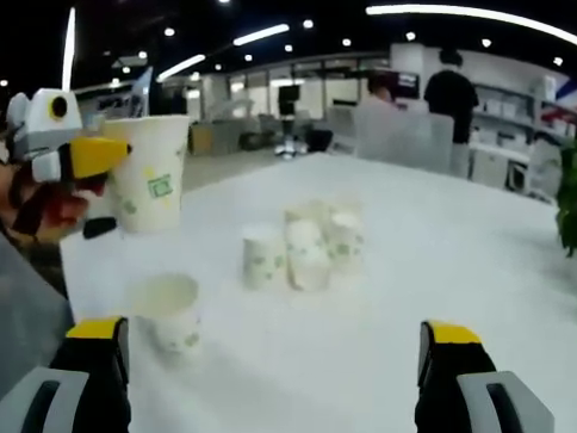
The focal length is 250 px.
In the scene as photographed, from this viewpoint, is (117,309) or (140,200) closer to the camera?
(140,200)

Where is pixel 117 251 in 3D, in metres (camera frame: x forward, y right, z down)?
(0.425, -0.345, 0.073)

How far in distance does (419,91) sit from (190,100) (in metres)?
4.981

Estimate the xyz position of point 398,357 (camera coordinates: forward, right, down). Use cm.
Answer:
(22.8, 12.4, 15.4)

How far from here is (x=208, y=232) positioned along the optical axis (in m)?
0.510

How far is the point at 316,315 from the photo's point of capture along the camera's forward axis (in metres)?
0.299

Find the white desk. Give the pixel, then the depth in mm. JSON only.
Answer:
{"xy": [436, 267], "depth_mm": 373}

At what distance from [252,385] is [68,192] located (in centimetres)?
26.6

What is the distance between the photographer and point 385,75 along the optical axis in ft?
8.017

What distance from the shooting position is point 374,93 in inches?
87.27

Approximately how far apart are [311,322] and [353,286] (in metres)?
0.092

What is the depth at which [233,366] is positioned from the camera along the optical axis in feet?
0.742

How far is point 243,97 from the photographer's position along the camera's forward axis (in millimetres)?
5354

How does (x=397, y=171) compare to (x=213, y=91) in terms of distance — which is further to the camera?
(x=213, y=91)

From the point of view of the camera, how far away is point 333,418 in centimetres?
17.2

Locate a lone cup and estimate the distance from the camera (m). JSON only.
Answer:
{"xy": [171, 310], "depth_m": 0.195}

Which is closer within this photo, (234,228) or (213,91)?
(234,228)

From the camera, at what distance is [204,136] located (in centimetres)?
499.8

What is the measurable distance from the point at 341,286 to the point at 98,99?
655.6 centimetres
